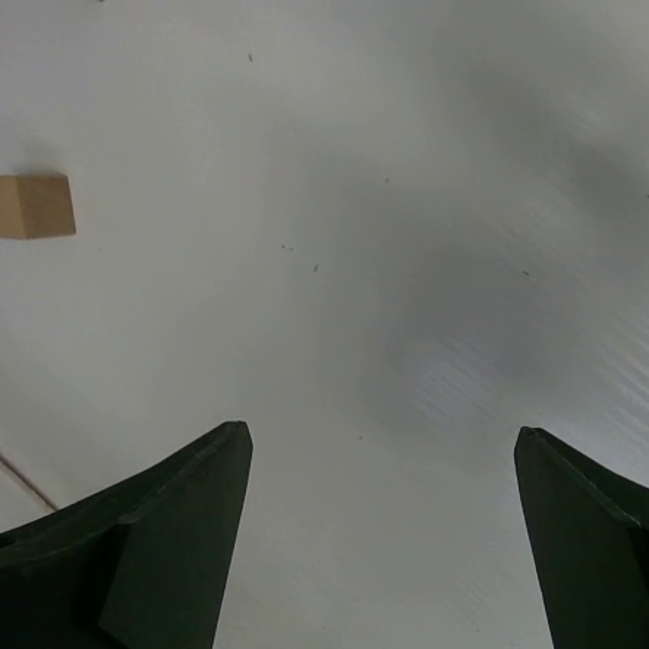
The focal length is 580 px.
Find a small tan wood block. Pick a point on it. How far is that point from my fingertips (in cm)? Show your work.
Where the fingertips would meet: pixel (377, 442), depth ≈ 14.9 cm
Small tan wood block: pixel (21, 205), depth ≈ 27.1 cm
Forward = object depth - fingertip depth = 27.1 - 14.9 = 12.2 cm
Right of the fingertips ≈ -17.2 cm
Down from the fingertips ≈ -9.4 cm
Straight-line distance = √(forward² + right² + down²) = √(12.2² + (-17.2)² + (-9.4)²) = 23.1 cm
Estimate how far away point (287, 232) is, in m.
0.26
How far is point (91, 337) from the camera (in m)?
0.32
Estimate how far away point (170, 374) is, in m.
0.30
